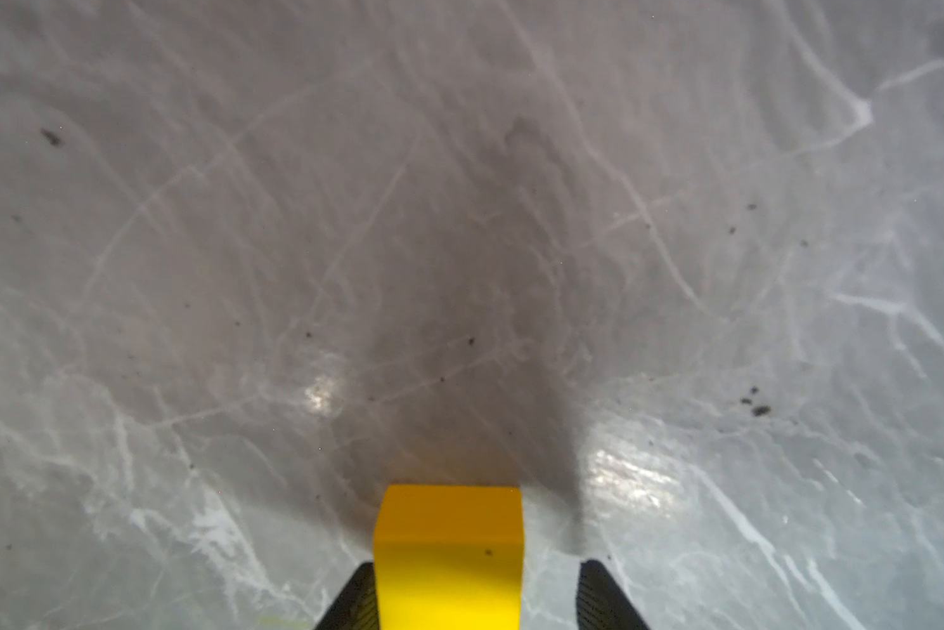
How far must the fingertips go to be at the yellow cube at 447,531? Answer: 0.7 in
